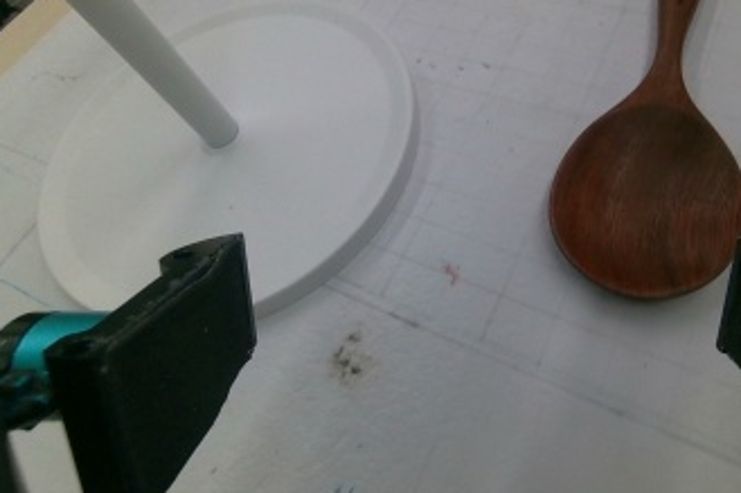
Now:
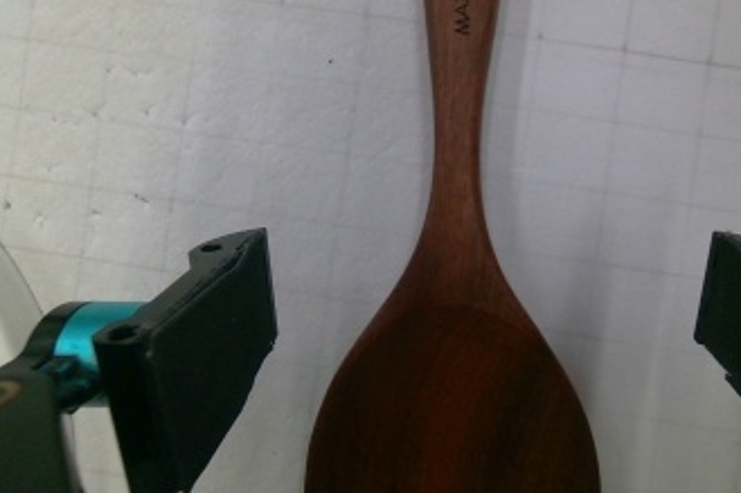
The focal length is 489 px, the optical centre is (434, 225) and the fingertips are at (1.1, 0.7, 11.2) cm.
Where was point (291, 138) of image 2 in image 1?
[573, 50]
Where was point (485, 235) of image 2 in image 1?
[681, 80]
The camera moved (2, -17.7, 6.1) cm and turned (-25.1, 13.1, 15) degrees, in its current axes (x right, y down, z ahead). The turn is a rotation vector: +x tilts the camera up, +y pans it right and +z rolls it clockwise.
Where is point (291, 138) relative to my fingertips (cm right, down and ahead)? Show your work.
Same point in image 1: (573, 50)
Lens distortion: small
With the camera's turn undone = (573, 50) rotated by (25.1, -13.1, -15) degrees = (385, -274)
Parallax in y = -274 - 138 = -412 px
Pixels from centre = -274 - 225 = -499 px
Depth = (focal length × move down - pixels from centre × move ahead) / parallax = (489 × (-17.7) - (-499) × 6.1) / (-412) = (-8655.3 - (-3043.9)) / (-412) = -5611.4 / (-412) = 13.6 cm
Right of the camera = (x - centre x) × depth / focal length = (291 - 434) × 13.6 / 489 = -4.0 cm
Down from the camera = (y - centre y) × depth / focal length = (138 - 225) × 13.6 / 489 = -2.4 cm
Offset = (right, down, depth) - fingertips = (-4.0, -2.4, 13.6) - (1.1, 0.7, 11.2) = (-5.1, -3.1, 2.4) cm
Between the fingers? no
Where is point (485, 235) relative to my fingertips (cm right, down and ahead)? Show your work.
Same point in image 1: (681, 80)
Lens distortion: small
With the camera's turn undone = (681, 80) rotated by (25.1, -13.1, -15) degrees = (518, -243)
Parallax in y = -243 - 235 = -478 px
Pixels from centre = -243 - 225 = -468 px
Depth = (focal length × move down - pixels from centre × move ahead) / parallax = (489 × (-17.7) - (-468) × 6.1) / (-478) = (-8655.3 - (-2854.8)) / (-478) = -5800.5 / (-478) = 12.1 cm
Right of the camera = (x - centre x) × depth / focal length = (485 - 434) × 12.1 / 489 = 1.3 cm
Down from the camera = (y - centre y) × depth / focal length = (235 - 225) × 12.1 / 489 = 0.2 cm
Offset = (right, down, depth) - fingertips = (1.3, 0.2, 12.1) - (1.1, 0.7, 11.2) = (0.2, -0.5, 0.9) cm
Between the fingers? maybe
